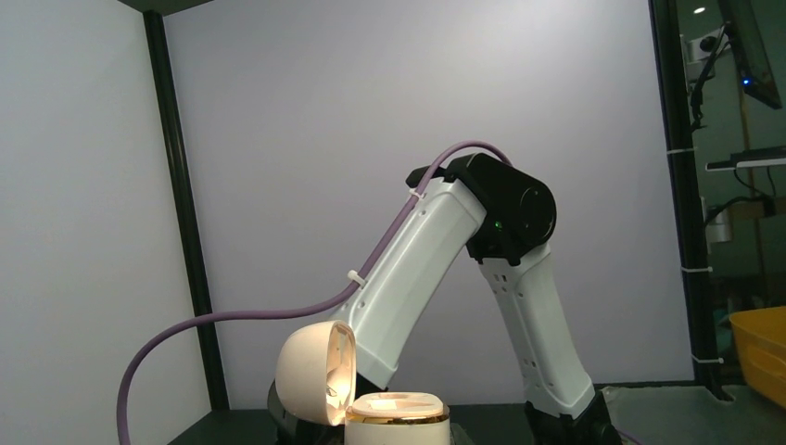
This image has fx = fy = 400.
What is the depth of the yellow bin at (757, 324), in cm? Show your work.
Real span ~ 13.2 cm
Edge pixels: (758, 310), (758, 391)
Apparent span = 391 - 310 = 81 px
Distance from the camera = focal length * real span / apparent span = 400 * 13.2 / 81 = 65.2 cm
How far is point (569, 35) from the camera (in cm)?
72.9
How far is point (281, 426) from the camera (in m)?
0.279
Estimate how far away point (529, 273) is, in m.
0.394
